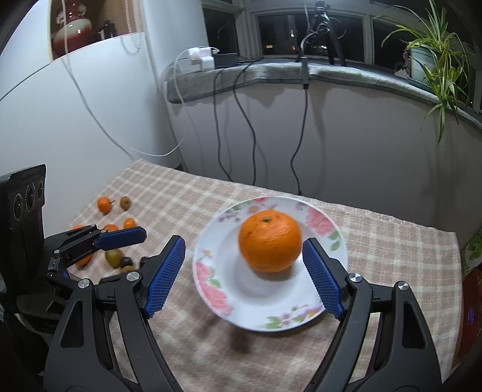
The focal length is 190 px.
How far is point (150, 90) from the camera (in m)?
0.468
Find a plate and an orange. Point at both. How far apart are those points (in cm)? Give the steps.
Plate: pixel (211, 289), depth ~ 17.6 cm
Orange: pixel (270, 241), depth ~ 17.6 cm
Offset across the image ~ 8.3 cm
Depth offset = 17.6 - 17.6 = 0.0 cm
Total distance = sqrt(offset across the image**2 + depth offset**2) = sqrt(8.3**2 + 0.0**2) = 8.3 cm
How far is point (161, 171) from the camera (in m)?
0.414
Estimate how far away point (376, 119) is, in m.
0.289
